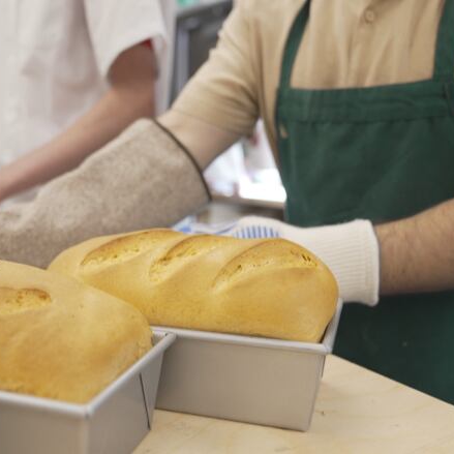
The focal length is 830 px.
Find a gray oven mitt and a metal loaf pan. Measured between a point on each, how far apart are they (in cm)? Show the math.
Gray oven mitt: pixel (76, 201), depth: about 88.4 cm
Metal loaf pan: pixel (245, 375), depth: about 63.3 cm
Difference in the image plane: about 21.7 cm
Depth difference = 88.4 - 63.3 = 25.1 cm
Total distance = sqrt(difference in the image plane^2 + depth difference^2) = sqrt(21.7^2 + 25.1^2) = 33.2 cm
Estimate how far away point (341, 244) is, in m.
0.833
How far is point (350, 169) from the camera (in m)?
0.988
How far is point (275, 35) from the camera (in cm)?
105.2
